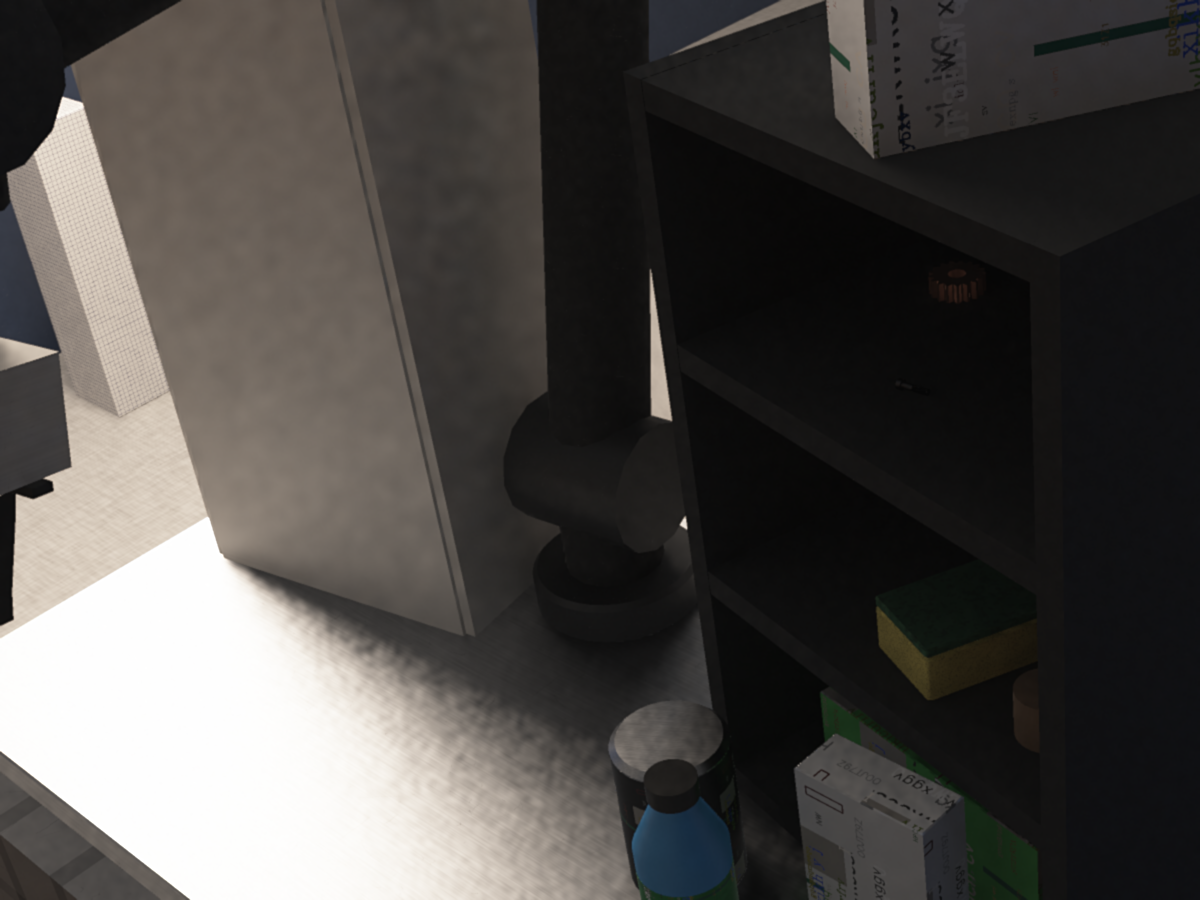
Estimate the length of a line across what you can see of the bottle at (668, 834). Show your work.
True size ≈ 5.2 cm
Edge pixels: (633, 839), (726, 826)
Apparent size = sqrt((726 - 633)^2 + (839 - 826)^2) = 94 px
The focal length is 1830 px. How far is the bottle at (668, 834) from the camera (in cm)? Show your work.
Depth = focal length * true size / apparent size = 1830 * 5.2 / 94 = 101.2 cm
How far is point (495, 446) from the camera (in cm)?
137.2
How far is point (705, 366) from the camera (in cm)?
102.4
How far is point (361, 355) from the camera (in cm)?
129.9
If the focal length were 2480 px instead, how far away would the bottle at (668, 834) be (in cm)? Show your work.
Depth = focal length * true size / apparent size = 2480 * 5.2 / 94 = 137.2 cm
